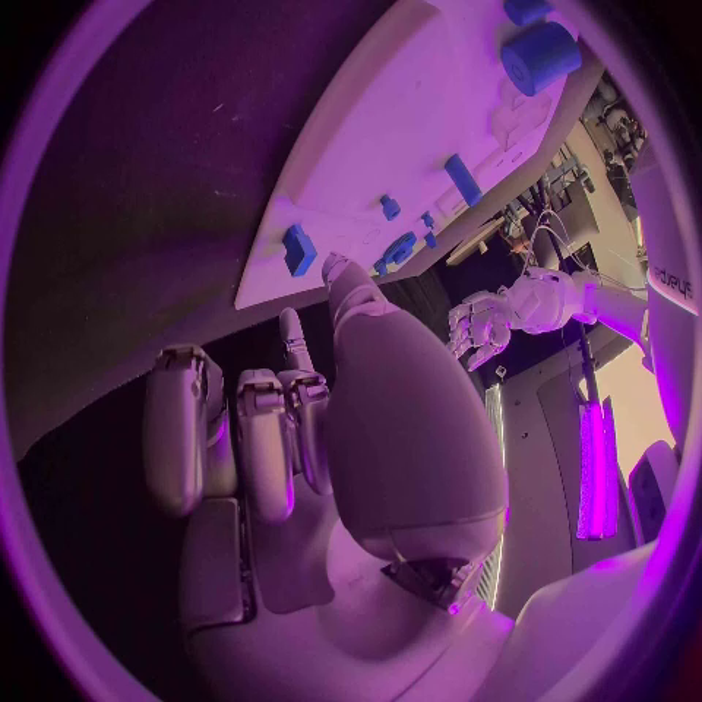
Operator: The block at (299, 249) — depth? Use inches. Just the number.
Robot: 4.9
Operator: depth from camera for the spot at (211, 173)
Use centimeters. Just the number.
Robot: 6.5
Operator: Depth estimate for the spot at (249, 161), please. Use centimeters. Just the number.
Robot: 7.3
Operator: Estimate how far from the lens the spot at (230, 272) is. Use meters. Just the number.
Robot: 0.133
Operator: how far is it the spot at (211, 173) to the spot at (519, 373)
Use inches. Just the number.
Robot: 117.5
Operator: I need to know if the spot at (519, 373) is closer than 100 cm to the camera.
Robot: nope
